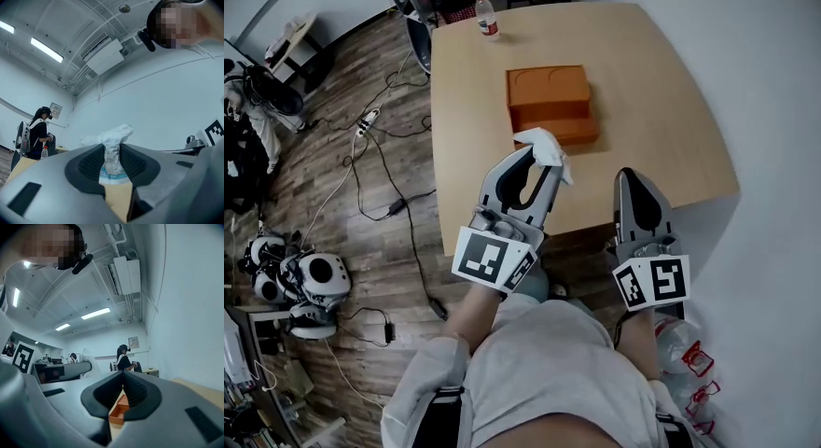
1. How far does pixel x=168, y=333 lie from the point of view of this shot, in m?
about 0.89 m
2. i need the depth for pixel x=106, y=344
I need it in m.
about 3.48 m
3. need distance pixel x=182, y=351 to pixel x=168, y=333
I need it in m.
about 0.44 m
